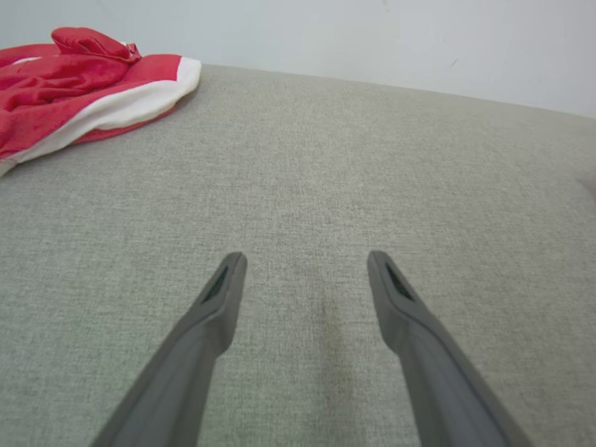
From where the camera is, is point x=259, y=402 the more distant one compared to point x=162, y=271? Answer in JSON.

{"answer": false}

Depth to point x=97, y=316, please. Report lengths in millimetres. Answer in JSON.

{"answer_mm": 124}

what depth is point x=434, y=28 at
Report lengths in millimetres. Answer in JSON.

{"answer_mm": 485}

What is the depth value of point x=490, y=254 in millimetres? Answer in JSON.

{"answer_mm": 167}

What is the true 3D distance from point x=17, y=335 to point x=259, y=402 in millimetres? Answer in JSON.

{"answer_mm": 99}

Looking at this photo, what's the depth of point x=17, y=335 in millimetres? Answer in JSON.

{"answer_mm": 116}

For this image, determine the depth of point x=111, y=365. Report lengths in millimetres. Answer in JSON.

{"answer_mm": 114}

